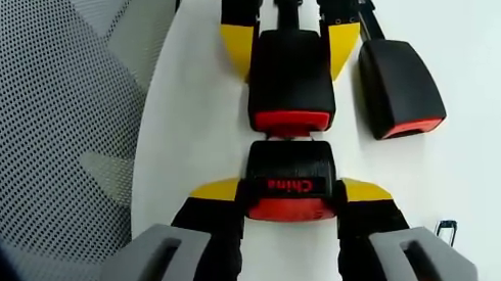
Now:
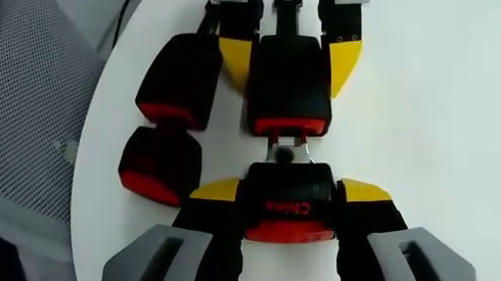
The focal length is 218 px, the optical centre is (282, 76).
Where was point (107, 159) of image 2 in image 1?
[188, 181]
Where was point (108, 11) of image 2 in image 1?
[147, 3]
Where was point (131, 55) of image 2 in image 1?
[194, 53]
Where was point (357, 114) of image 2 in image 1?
hidden
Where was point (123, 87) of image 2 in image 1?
[193, 91]
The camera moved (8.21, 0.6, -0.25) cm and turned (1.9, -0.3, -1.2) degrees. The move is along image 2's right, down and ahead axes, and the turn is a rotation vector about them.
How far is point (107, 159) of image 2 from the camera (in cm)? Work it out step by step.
Same point in image 1: (188, 181)
Lens distortion: too large to triangulate
Depth by eye ≈ 13.0 cm
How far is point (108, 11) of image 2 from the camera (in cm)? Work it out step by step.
Same point in image 1: (147, 3)
Lens distortion: too large to triangulate
Depth by eye ≈ 22.0 cm
